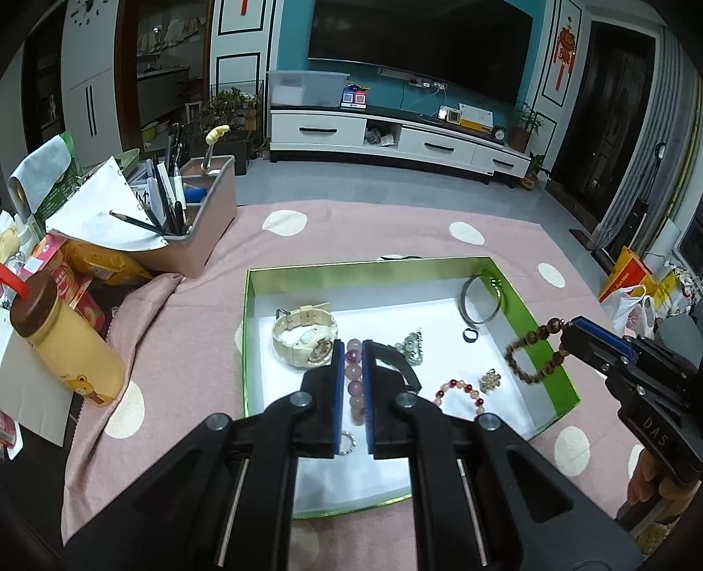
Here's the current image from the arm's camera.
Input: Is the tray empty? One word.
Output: No
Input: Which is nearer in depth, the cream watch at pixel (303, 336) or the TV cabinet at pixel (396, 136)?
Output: cream watch
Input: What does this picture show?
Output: A black gripper is over a green-edged tray of bracelets and other jewelry on a pink polka-dot cloth, with a TV and white cabinet in the background.
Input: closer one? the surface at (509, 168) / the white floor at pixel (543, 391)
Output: white floor at pixel (543, 391)
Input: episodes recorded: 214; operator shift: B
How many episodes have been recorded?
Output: 214 episodes
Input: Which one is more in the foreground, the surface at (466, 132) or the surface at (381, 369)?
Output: surface at (381, 369)
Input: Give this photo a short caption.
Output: Gripper above a jewelry tray
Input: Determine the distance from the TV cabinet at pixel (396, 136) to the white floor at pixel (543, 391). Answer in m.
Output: 1.79
